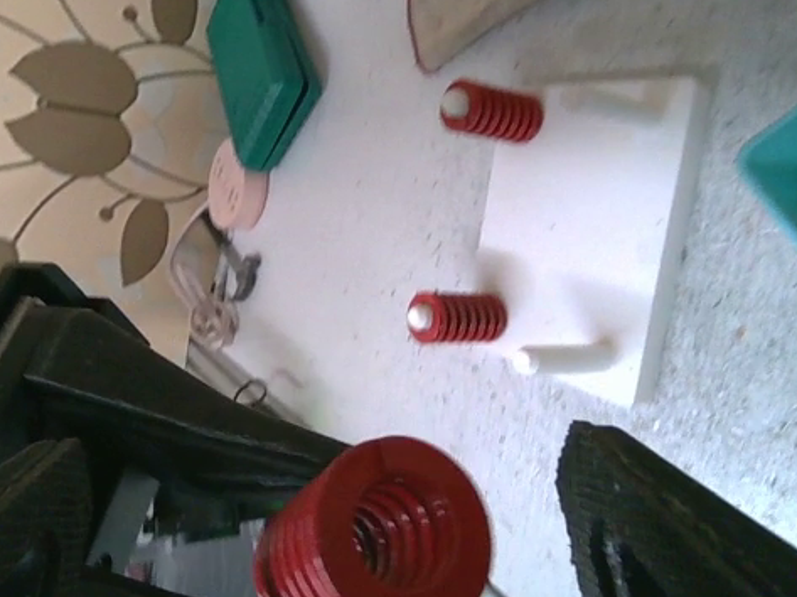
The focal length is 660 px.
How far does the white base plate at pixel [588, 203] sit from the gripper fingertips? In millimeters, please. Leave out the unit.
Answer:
289
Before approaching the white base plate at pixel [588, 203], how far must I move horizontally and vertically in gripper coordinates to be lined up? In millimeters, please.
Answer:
right: 142 and down: 64
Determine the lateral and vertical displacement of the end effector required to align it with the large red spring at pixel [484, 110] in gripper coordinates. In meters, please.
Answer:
right: 0.090 and down: 0.024
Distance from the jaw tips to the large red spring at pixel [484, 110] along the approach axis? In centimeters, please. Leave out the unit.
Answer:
27.5
